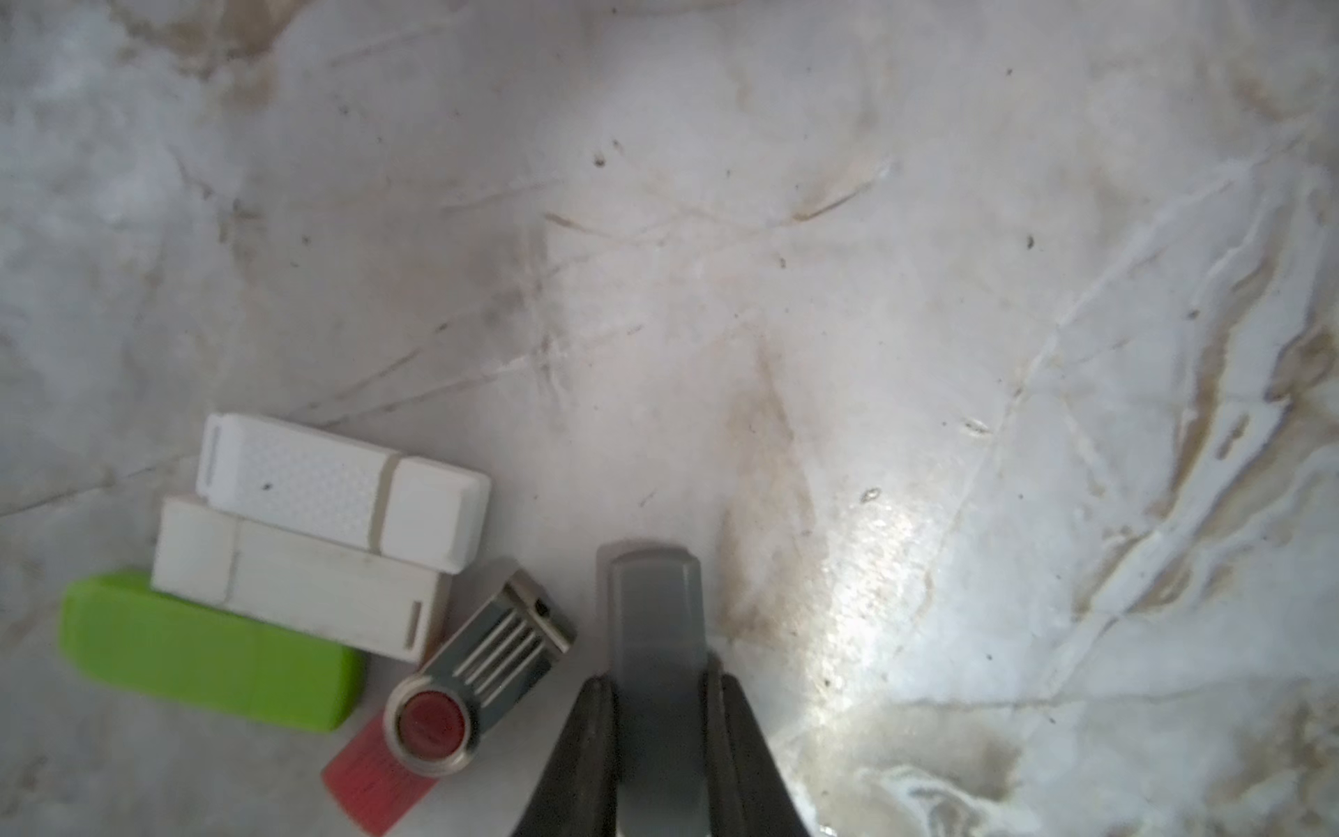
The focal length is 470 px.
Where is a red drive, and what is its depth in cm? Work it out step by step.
Pixel: (485, 667)
Endpoints: (415, 673), (480, 737)
Size in pixels = √((480 - 415)² + (737 - 673)²) = 91 px
Real size ≈ 1.5 cm
Distance = focal length · real size / size in pixels = 470 · 1.5 / 91 = 7.7 cm
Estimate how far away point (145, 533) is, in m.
0.09
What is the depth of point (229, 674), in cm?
8.4
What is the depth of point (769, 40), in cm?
8.6
